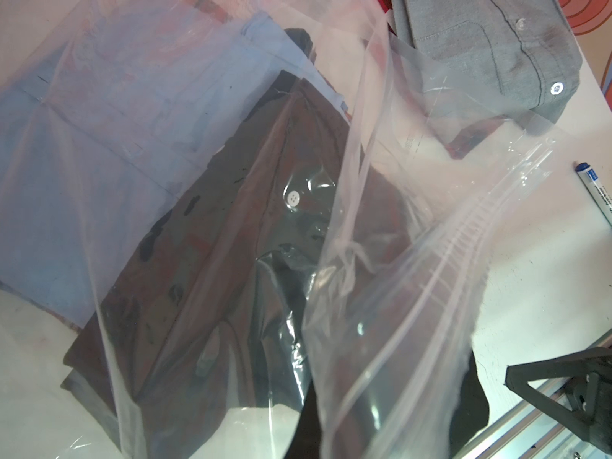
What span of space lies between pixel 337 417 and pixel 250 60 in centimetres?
32.0

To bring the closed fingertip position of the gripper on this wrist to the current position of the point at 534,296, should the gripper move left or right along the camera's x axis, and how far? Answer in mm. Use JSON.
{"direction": "right", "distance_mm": 306}

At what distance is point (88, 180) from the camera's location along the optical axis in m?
0.25

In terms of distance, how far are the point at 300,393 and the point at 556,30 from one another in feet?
1.62

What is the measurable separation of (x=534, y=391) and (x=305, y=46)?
389mm

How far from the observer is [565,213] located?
357 mm

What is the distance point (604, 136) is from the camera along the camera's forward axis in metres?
0.40

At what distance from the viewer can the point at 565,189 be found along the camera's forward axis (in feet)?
1.20

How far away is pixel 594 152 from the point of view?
38.8cm

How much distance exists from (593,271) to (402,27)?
43.1 cm

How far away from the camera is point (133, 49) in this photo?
0.28 meters

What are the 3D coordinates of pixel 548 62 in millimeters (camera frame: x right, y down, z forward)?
(320, -207, 309)

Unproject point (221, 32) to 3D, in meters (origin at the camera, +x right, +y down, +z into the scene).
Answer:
(-0.094, -0.208, 0.295)

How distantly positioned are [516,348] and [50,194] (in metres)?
0.53

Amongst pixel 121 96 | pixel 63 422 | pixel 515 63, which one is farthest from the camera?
pixel 515 63

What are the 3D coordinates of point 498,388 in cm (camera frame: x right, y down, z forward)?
(23.8, 18.4, 29.8)

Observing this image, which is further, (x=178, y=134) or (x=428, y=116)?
(x=428, y=116)

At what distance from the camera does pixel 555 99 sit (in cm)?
32.5

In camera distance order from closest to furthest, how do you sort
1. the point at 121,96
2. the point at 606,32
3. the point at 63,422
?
the point at 63,422, the point at 121,96, the point at 606,32

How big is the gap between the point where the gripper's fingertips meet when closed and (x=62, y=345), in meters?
0.26

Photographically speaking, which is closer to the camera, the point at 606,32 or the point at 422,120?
the point at 422,120

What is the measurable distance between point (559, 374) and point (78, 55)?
505mm

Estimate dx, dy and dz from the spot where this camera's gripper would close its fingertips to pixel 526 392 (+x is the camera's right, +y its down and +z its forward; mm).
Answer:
(166, 71, 93)

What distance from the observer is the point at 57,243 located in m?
0.24

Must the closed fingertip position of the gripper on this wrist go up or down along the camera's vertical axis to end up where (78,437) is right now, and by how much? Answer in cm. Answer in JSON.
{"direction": "down", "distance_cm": 11.3}

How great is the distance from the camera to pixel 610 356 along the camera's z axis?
171 millimetres

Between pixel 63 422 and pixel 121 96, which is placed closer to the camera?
pixel 63 422
